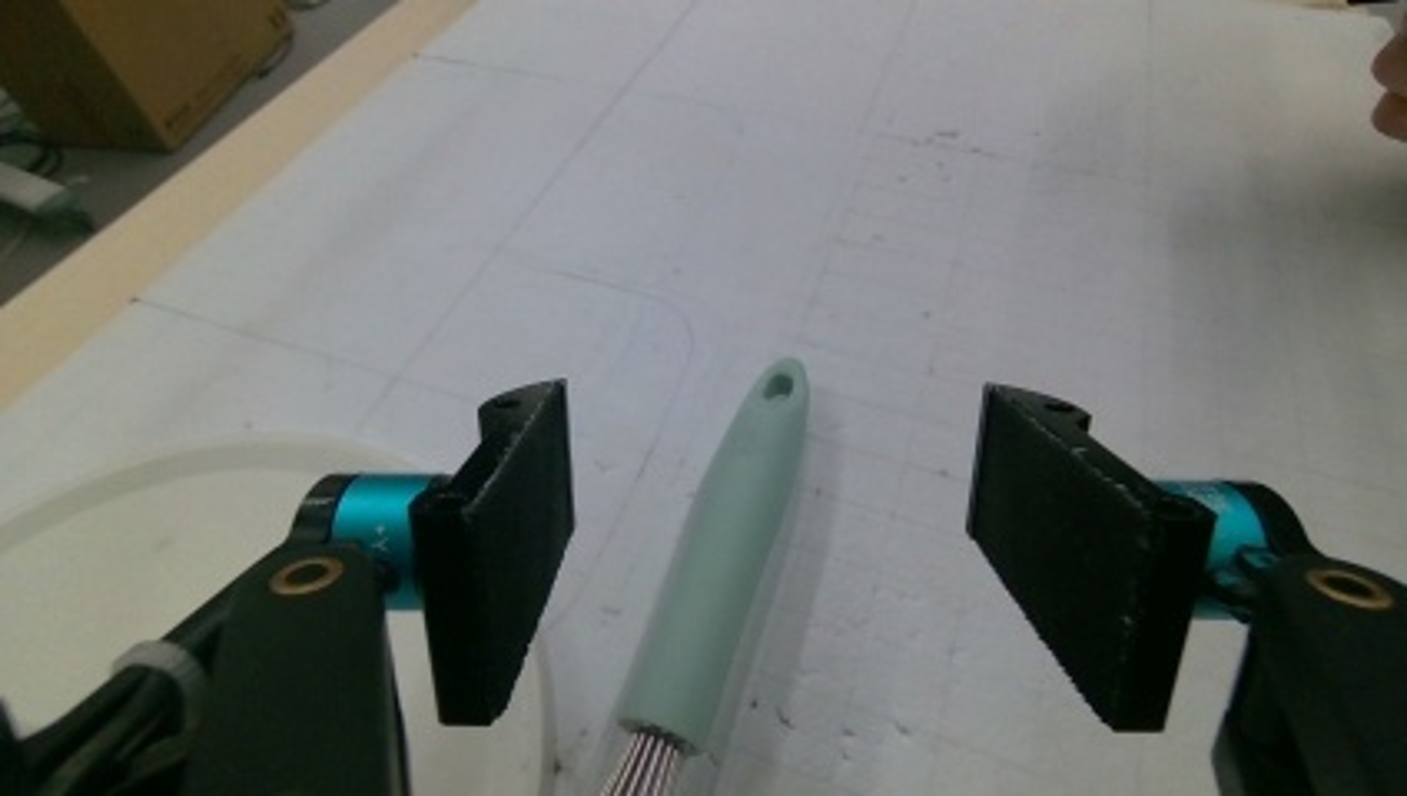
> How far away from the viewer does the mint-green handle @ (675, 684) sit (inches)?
6.4 in
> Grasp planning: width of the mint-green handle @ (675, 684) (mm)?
23 mm
